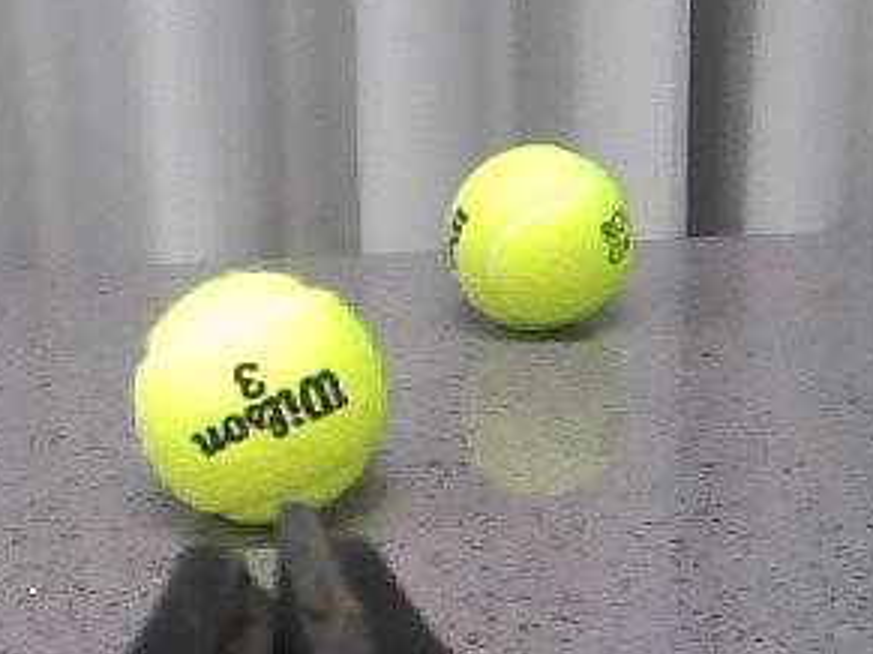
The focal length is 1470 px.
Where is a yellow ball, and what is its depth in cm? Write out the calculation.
Position in the image: (262, 376)
Edges: (218, 515), (301, 283)
Size in pixels = √((301 - 218)² + (515 - 283)²) = 246 px
Real size ≈ 6.5 cm
Depth = focal length × real size / size in pixels = 1470 × 6.5 / 246 = 38.8 cm
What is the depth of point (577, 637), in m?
0.336
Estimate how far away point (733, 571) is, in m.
0.363
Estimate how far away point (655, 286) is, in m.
0.601
